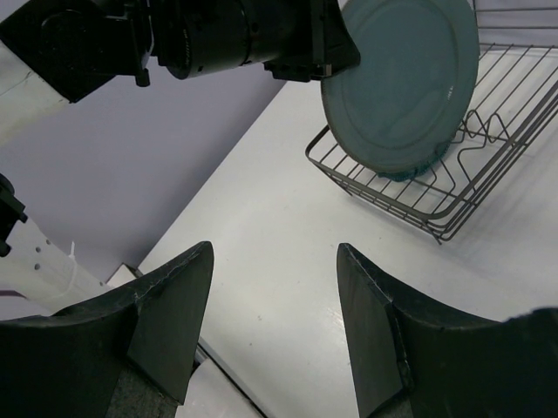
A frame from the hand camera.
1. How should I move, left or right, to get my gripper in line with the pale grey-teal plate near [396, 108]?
right
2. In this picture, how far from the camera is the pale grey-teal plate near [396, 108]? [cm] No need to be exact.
40
